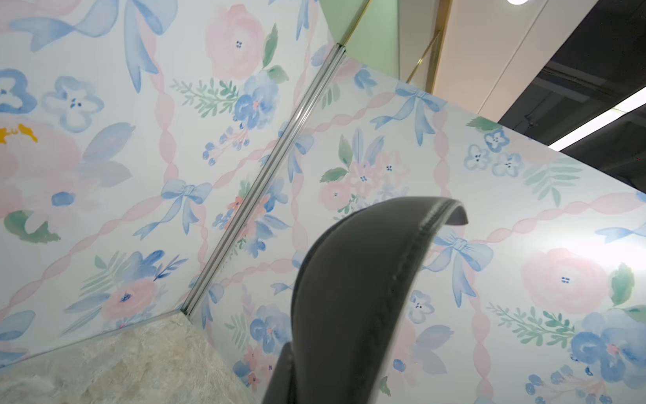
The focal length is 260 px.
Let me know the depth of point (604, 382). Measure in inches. 23.8 in
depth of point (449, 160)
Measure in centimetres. 73.3 cm
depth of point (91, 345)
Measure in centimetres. 57.5 cm
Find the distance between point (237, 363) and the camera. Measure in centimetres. 83.9 cm
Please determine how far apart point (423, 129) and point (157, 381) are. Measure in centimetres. 91.3 cm
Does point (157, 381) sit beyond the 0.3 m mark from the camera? yes
